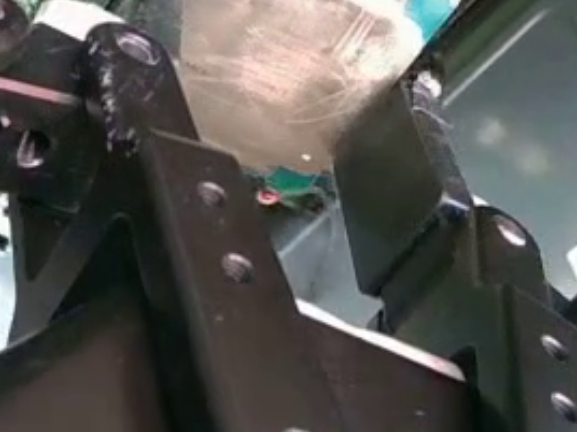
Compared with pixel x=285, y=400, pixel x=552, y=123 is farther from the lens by 200 mm.
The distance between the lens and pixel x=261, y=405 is 68 mm.
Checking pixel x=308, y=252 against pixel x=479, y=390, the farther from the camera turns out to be pixel x=308, y=252.
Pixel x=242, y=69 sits 145 mm from the camera.
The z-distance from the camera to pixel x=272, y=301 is 79 mm.
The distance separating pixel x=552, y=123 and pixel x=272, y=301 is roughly 211 mm.
